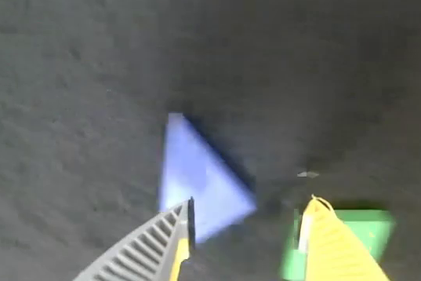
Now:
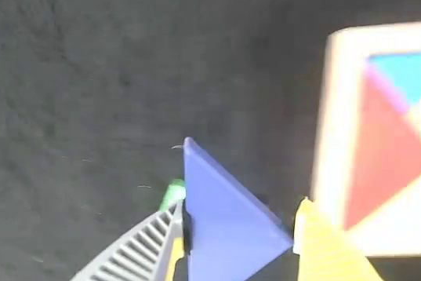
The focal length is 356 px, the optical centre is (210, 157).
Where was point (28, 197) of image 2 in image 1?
hidden
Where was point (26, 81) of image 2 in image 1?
[93, 143]
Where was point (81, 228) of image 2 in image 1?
out of view
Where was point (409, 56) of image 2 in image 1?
out of view
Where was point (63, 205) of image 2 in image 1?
hidden
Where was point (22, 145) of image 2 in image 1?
[107, 220]
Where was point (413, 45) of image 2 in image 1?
out of view
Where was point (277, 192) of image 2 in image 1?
out of view
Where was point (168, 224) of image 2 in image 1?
on the gripper
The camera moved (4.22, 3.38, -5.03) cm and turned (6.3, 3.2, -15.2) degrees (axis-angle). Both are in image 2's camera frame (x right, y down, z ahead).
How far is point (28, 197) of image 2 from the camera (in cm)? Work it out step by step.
In image 1: hidden, so can't triangulate
Depth ≈ 20.0 cm
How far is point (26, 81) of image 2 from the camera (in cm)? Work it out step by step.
In image 1: (93, 143)
Lens distortion: small
Corrected for the turn = (93, 143) rotated by (-6.3, -3.2, 15.2) degrees = (74, 148)
Shift in y = 148 - 81 = 67 px
Pixels from centre = 148 - 157 = -9 px
Depth = (focal length * move down - pixels from centre * move ahead) / shift = (356 * 3.38 - (-9) * (-5.03)) / 67 = (1203.28 - 45.27) / 67 = 1158.01 / 67 = 17.3 cm
